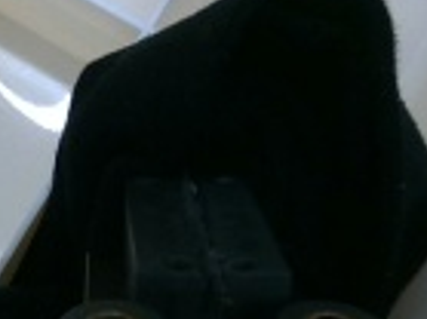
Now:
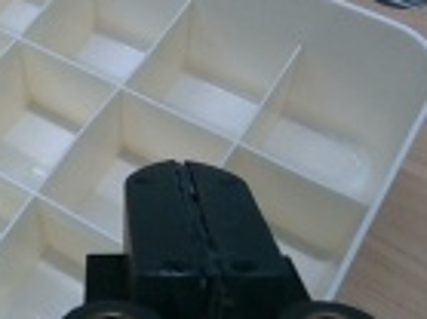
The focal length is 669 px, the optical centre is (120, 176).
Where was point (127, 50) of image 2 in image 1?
out of view
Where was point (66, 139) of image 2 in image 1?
out of view
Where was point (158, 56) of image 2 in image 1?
out of view
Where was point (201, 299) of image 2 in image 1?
on the gripper
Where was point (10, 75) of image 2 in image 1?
out of view
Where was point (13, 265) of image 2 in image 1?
out of view
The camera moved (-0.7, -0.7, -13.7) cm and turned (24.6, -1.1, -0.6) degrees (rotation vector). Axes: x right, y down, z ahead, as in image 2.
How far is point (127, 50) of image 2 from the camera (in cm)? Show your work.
In image 1: out of view, so can't triangulate
Depth: about 36.6 cm
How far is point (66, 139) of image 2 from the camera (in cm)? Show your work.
In image 1: out of view, so can't triangulate
Depth: about 33.7 cm
